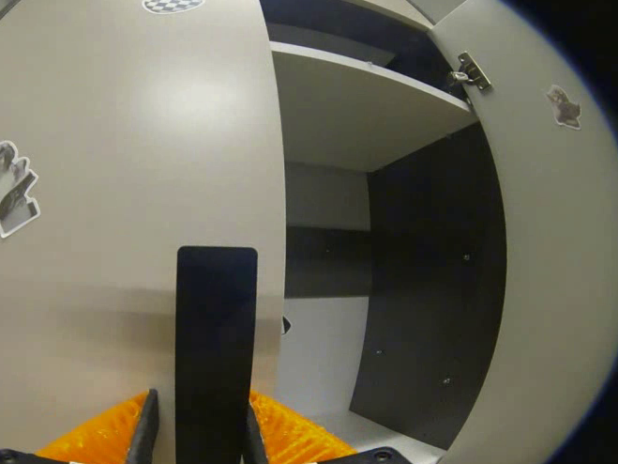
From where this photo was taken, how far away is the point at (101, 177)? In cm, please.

11.4

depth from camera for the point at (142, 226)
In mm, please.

119

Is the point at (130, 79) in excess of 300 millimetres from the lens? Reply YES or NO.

NO

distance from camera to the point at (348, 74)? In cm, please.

22.7

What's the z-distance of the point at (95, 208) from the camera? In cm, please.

11.1

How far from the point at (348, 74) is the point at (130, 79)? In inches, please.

6.9

